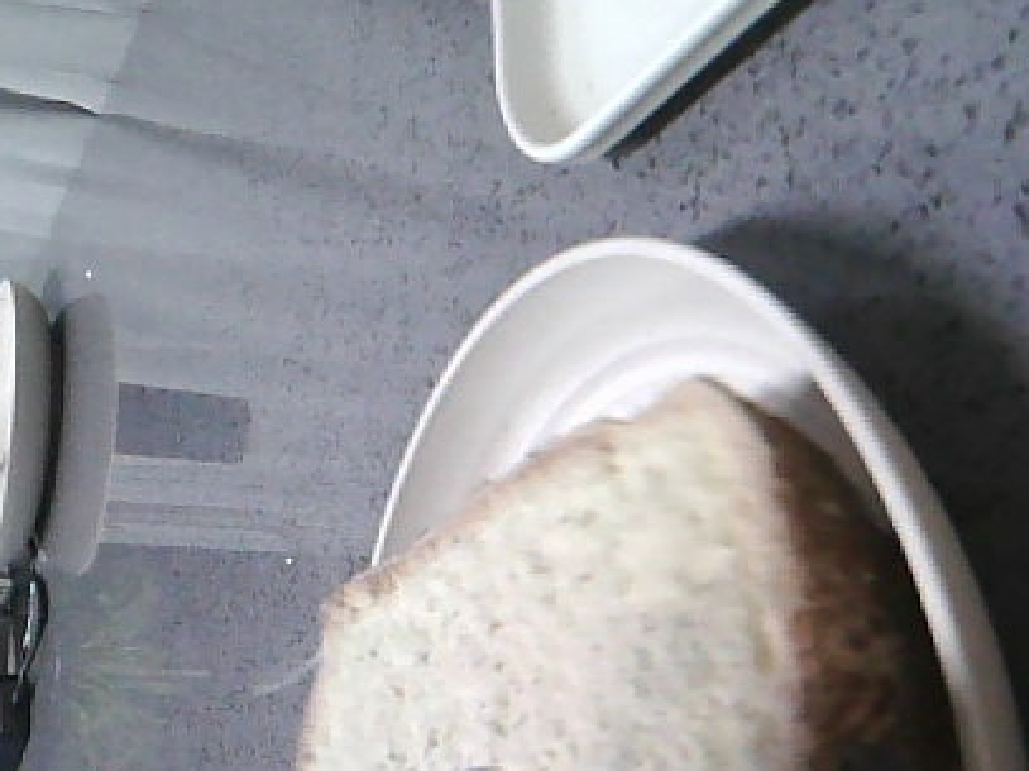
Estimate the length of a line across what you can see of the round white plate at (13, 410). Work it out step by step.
Real size: about 20.2 cm
Edges: (3, 566), (21, 286)
Size in pixels = sqrt((21 - 3)^2 + (566 - 286)^2) = 281 px
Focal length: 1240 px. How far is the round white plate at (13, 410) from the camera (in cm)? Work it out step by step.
Distance = focal length * real size / size in pixels = 1240 * 20.2 / 281 = 89.1 cm
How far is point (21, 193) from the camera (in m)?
0.92
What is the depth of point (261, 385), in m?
0.44
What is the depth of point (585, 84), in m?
0.26
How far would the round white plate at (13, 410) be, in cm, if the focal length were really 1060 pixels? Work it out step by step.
Distance = focal length * real size / size in pixels = 1060 * 20.2 / 281 = 76.2 cm
